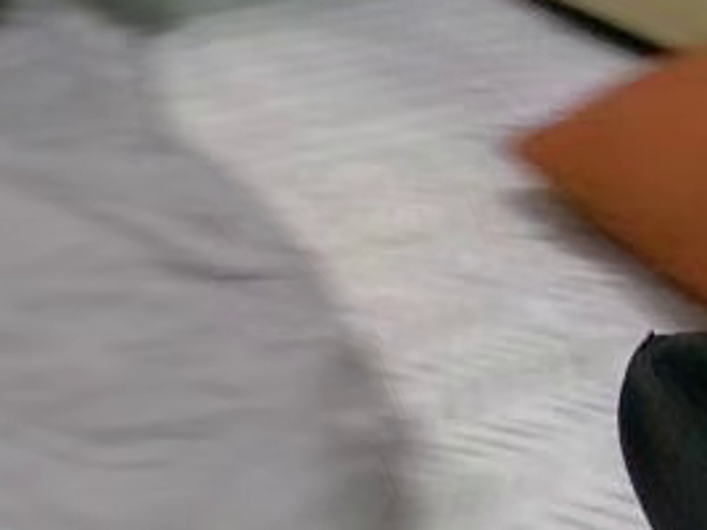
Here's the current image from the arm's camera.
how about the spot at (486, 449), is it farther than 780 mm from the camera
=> No.
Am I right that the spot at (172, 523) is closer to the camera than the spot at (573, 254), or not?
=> Yes.
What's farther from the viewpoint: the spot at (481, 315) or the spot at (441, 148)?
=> spot at (441, 148)
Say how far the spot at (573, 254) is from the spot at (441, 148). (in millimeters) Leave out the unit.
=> 164
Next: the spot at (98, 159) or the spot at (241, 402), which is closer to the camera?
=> spot at (241, 402)
